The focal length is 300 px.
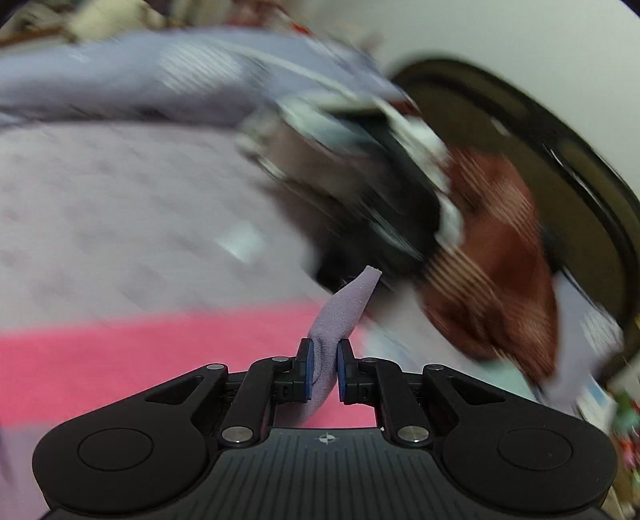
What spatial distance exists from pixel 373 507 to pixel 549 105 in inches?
43.07

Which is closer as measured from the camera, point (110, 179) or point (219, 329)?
point (219, 329)

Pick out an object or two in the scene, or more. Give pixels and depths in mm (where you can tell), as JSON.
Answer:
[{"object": "lilac garment", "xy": [343, 312]}, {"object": "pink blanket", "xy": [119, 367], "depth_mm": 228}]

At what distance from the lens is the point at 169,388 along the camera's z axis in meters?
0.073

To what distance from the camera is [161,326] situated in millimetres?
272

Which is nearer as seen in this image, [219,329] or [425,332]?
[219,329]

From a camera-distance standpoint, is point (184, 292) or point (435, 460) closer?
point (435, 460)

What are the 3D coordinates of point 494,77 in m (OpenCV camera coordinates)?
(0.558, -0.672, 0.721)

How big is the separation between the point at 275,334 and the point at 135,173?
0.356 meters

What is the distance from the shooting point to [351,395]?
9.3cm

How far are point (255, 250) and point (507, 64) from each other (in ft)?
3.515

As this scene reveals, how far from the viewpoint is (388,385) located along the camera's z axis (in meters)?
0.081

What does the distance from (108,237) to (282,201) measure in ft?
0.882

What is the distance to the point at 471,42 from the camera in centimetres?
79.7

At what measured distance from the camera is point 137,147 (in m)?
0.435

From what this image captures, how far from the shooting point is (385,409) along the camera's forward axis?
6.7 centimetres

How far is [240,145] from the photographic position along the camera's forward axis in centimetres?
53.0

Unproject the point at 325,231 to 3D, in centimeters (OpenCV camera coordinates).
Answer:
(-0.4, -6.9, 44.7)
